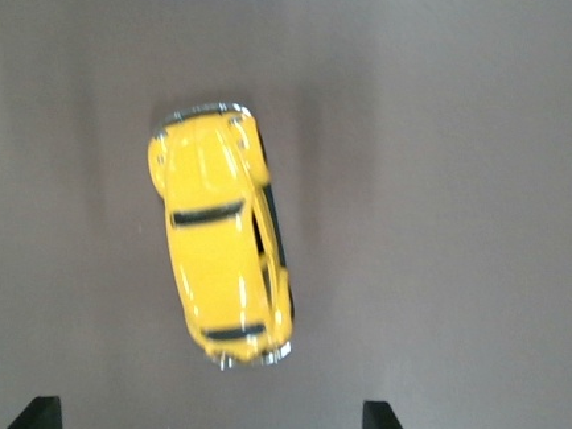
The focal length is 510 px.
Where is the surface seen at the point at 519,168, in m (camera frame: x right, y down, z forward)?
(0.095, -0.019, 0.215)

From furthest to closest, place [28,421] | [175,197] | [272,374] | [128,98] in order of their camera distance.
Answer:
1. [272,374]
2. [128,98]
3. [175,197]
4. [28,421]

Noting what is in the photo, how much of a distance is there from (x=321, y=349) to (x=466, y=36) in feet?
0.475

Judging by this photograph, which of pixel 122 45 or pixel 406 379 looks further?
pixel 406 379

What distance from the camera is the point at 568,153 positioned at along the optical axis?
0.699 feet

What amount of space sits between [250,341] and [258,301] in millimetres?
19

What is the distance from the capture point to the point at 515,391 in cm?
23.3

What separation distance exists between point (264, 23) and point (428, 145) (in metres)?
0.083

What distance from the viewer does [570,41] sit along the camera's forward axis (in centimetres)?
20.5

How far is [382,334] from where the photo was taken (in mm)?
231

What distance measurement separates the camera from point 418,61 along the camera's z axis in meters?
0.208

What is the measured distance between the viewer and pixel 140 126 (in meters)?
0.218

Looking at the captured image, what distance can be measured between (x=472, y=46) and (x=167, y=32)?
0.122m

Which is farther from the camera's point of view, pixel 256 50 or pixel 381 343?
pixel 381 343

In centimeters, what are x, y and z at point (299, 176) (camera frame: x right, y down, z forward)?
(0.5, -1.6, 21.9)

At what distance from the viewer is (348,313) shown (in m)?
0.230

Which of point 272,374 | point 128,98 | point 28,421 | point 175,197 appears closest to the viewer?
point 28,421

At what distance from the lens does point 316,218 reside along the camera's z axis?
0.730 feet

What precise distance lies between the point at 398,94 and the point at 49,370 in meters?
0.207

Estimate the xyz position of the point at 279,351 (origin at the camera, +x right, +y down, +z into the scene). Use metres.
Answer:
(-0.003, 0.062, 0.229)

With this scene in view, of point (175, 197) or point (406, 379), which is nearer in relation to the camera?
point (175, 197)

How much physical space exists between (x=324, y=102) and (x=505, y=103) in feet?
0.235

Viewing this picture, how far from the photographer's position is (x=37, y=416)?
5.09 inches
